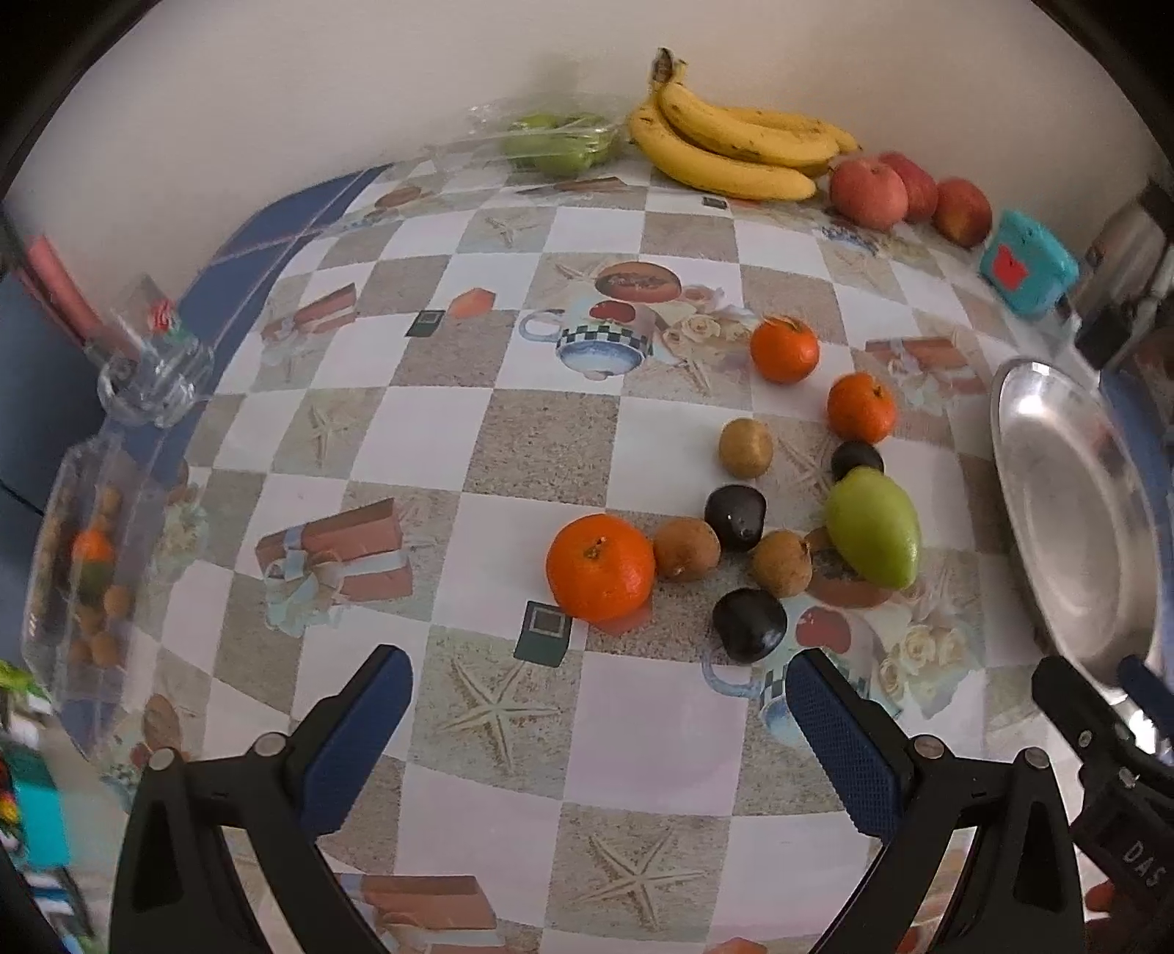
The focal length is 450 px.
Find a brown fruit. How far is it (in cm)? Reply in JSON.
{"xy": [687, 548], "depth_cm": 16.4}
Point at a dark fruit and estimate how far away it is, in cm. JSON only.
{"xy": [748, 617], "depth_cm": 15.3}
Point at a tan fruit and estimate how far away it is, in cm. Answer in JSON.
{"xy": [743, 448], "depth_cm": 18.0}
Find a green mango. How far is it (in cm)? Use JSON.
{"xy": [870, 518], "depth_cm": 15.3}
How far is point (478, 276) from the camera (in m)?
0.263
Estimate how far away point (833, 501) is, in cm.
16.5
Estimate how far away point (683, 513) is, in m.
0.191
